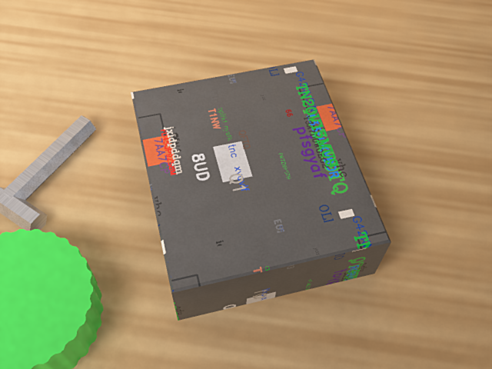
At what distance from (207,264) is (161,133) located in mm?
55

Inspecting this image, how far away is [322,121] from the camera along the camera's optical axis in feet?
0.740

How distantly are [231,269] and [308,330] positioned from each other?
0.135 feet

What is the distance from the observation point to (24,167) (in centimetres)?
24.6

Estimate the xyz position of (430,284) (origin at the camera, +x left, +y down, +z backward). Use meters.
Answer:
(-0.069, 0.037, -0.223)

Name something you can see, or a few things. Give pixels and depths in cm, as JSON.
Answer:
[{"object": "hex key", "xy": [39, 174], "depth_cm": 23.6}]

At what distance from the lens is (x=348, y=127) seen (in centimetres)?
26.0

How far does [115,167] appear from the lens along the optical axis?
0.810ft

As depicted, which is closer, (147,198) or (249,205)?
(249,205)

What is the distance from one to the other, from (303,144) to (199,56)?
86mm

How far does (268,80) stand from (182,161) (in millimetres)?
50

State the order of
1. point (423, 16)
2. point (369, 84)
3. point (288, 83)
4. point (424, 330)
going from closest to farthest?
point (424, 330) → point (288, 83) → point (369, 84) → point (423, 16)

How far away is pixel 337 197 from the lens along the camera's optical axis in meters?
0.209

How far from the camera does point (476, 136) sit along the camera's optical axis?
0.259 m

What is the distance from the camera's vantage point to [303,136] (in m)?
0.222

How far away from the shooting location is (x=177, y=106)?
0.748 ft

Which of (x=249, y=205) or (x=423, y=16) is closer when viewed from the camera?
(x=249, y=205)

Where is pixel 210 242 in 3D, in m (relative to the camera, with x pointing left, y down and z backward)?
(0.012, 0.019, -0.199)
